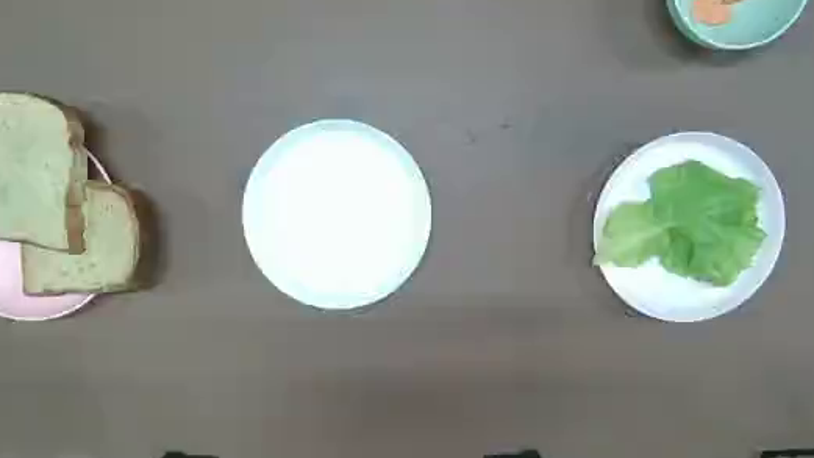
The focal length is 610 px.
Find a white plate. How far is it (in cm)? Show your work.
Pixel: (336, 211)
Endpoints: (270, 148), (404, 281)
Size in pixels = √((404 − 270)² + (281 − 148)²) = 189 px
True size ≈ 18.4 cm
Distance from the camera = focal length × true size / size in pixels = 610 × 18.4 / 189 = 59.4 cm
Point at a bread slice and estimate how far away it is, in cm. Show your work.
Pixel: (32, 164)
Endpoints: (26, 242), (33, 96)
Size in pixels = √((33 − 26)² + (242 − 96)²) = 146 px
True size ≈ 13.8 cm
Distance from the camera = focal length × true size / size in pixels = 610 × 13.8 / 146 = 57.7 cm
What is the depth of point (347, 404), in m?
0.634
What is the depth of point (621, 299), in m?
0.609
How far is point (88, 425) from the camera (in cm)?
64.9
